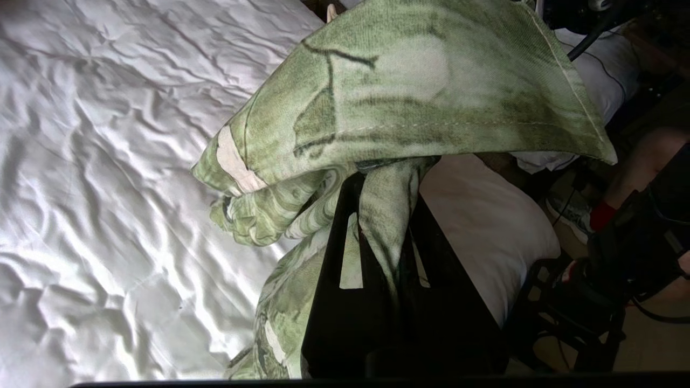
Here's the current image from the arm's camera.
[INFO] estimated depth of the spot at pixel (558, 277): 57.9 cm
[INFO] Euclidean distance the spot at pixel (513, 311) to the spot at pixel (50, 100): 83.7 cm
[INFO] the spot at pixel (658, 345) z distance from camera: 129.4 cm
